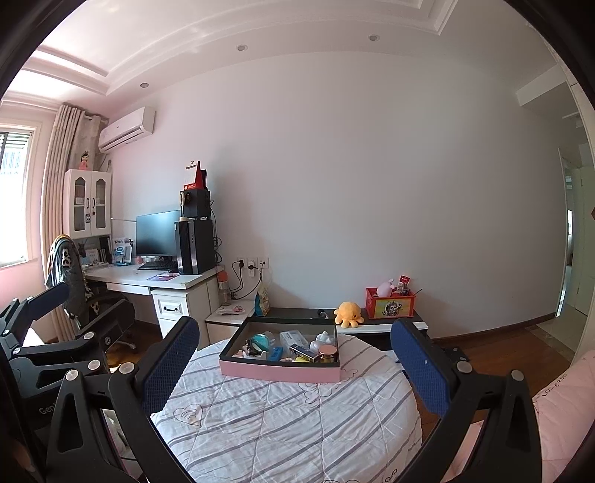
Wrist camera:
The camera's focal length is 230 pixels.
(1) From this vantage point, how far off is pixel 322,305, in feet? Digits only.
Solution: 5.6
(2) how far away is pixel 360,150 from the camera in this shot
Use feet. Digits only.
Solution: 5.0
(3) From this vantage point, how far off is pixel 331,146, in feet? Digits only.
Solution: 5.1
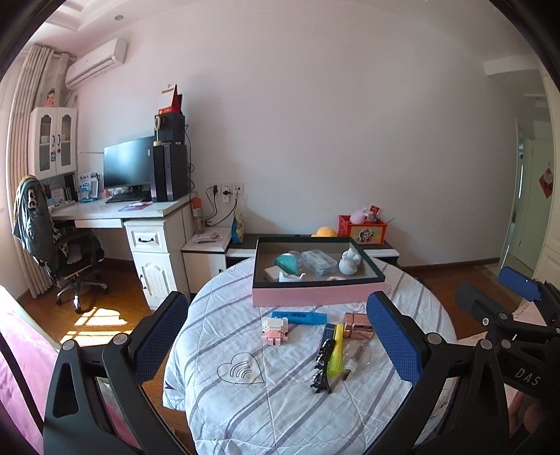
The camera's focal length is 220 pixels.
(4) From this vantage point, how far off is pixel 446,141, in feet? Digits only.
Solution: 4.7
(5) how far away is pixel 140,141 from the camera in this shot
Use feet. Digits only.
Solution: 4.2
(6) From this vantage point, how far off is pixel 294,193, in feet? Digits only.
Solution: 5.2
